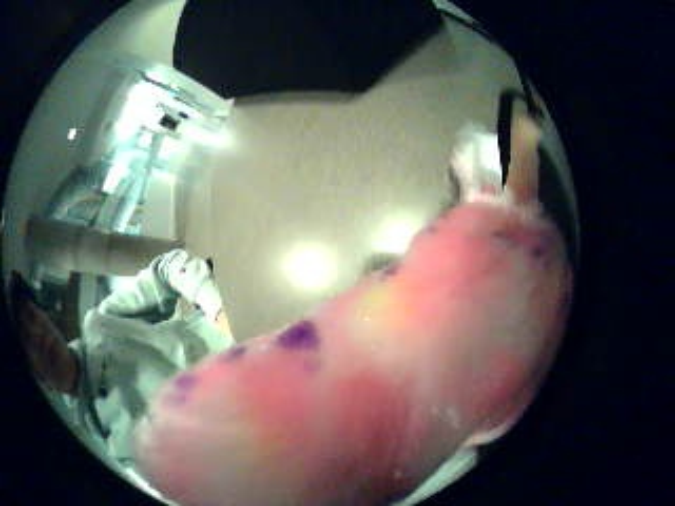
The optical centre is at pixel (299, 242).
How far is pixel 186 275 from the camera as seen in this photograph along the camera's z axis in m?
0.325

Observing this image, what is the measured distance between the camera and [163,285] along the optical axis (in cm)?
32.7

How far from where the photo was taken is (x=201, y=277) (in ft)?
1.092

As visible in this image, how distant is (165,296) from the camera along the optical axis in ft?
1.066

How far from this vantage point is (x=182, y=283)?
12.50 inches

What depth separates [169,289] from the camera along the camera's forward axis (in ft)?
1.108

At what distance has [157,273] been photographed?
12.77 inches
